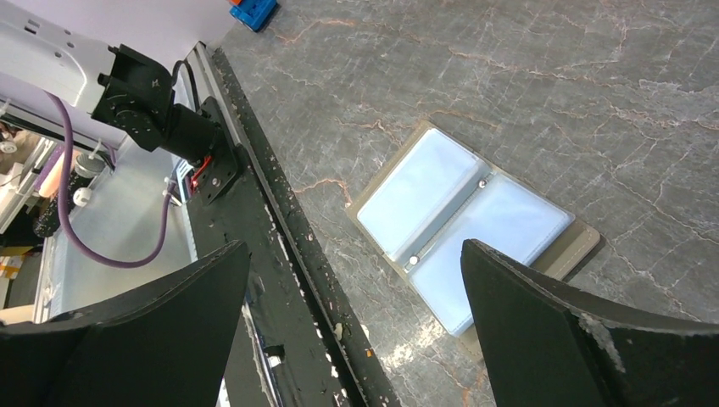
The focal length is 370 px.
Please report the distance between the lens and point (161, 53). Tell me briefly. Point (161, 53) has a depth from the camera of 68.5 centimeters.
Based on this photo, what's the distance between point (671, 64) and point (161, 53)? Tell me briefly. A straight line from point (671, 64) to point (161, 53) would be 75.6 centimeters long.
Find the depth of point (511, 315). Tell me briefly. Point (511, 315) has a depth from the camera of 10.0 centimeters.
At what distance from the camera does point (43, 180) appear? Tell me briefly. The camera is separated from point (43, 180) by 90.0 centimeters.
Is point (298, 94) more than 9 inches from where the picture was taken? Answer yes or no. Yes
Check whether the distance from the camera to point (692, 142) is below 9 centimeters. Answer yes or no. No
